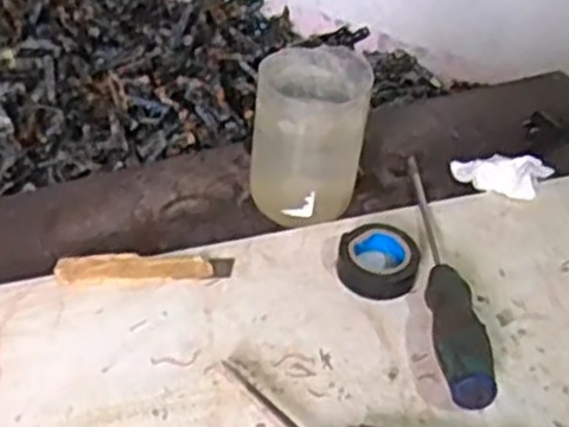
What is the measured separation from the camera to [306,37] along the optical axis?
56.30 inches

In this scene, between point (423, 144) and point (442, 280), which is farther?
point (423, 144)

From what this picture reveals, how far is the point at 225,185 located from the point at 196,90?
0.736m

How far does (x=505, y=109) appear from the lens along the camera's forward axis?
2.285 ft

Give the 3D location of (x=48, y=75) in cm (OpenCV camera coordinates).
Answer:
(-37.9, -22.1, 136.2)

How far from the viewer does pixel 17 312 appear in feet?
1.607

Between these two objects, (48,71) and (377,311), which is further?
(48,71)

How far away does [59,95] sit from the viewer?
134.4cm

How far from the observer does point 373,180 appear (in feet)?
2.088

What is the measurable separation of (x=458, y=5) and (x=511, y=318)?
870mm

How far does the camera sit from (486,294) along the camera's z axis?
0.542 m

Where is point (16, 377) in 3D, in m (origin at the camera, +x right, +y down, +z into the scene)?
(-0.144, 0.088, 0.455)

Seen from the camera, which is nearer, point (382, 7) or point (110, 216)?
point (110, 216)

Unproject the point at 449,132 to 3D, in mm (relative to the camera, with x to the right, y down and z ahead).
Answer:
(133, -65, 684)

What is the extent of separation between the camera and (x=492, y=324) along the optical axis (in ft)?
1.718

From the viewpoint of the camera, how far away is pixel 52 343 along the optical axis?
1.562 ft

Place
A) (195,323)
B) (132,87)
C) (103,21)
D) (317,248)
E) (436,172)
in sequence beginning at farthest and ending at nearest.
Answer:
(103,21), (132,87), (436,172), (317,248), (195,323)

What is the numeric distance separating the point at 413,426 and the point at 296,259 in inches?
5.42

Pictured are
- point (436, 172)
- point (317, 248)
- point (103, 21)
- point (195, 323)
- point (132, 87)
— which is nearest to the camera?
point (195, 323)

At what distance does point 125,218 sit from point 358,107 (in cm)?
17.5

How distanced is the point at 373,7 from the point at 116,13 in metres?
0.446

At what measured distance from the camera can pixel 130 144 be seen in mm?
1232

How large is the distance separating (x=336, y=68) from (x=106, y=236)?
0.191 meters
